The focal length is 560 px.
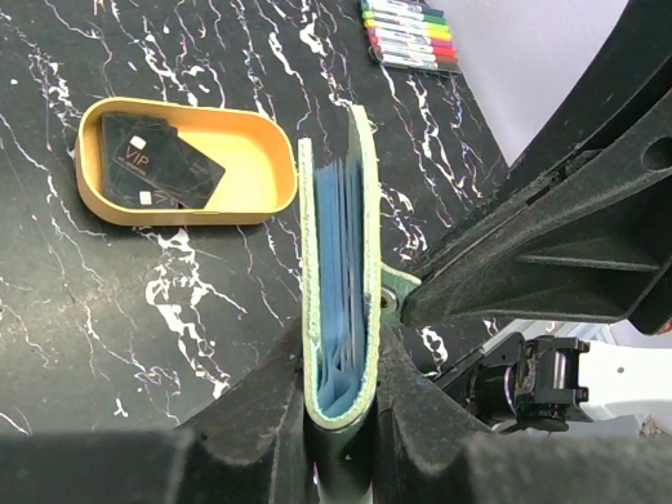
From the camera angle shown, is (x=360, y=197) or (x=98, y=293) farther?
(x=98, y=293)

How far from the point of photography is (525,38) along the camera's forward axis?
0.737m

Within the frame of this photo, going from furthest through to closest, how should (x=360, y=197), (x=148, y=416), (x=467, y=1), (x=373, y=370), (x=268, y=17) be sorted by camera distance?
1. (x=467, y=1)
2. (x=268, y=17)
3. (x=148, y=416)
4. (x=360, y=197)
5. (x=373, y=370)

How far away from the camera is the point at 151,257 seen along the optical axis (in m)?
0.487

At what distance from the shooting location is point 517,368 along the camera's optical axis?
0.562 m

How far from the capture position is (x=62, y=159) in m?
0.471

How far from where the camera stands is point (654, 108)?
141mm

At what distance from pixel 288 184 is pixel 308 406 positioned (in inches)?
18.08

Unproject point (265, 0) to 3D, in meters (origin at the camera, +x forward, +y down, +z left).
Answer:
(0.638, -0.286, 0.080)

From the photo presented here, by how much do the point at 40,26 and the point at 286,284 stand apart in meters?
0.316

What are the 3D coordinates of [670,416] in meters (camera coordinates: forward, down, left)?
(0.474, 0.145, -0.293)

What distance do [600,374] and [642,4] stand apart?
43.0 centimetres

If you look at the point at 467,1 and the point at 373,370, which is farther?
the point at 467,1

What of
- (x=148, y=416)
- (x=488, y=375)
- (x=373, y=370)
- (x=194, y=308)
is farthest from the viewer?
(x=488, y=375)

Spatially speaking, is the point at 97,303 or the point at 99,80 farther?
the point at 99,80

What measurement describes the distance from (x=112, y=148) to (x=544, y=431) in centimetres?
47.6

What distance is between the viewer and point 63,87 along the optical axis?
48.8 cm

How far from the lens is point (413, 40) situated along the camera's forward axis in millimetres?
737

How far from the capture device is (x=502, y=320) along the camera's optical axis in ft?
2.251

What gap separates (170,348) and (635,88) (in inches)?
16.25

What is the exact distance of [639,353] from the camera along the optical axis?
49.2 cm

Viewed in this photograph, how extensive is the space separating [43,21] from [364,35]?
0.371m

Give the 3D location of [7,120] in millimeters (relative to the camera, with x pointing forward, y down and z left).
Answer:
(456, -106, 265)
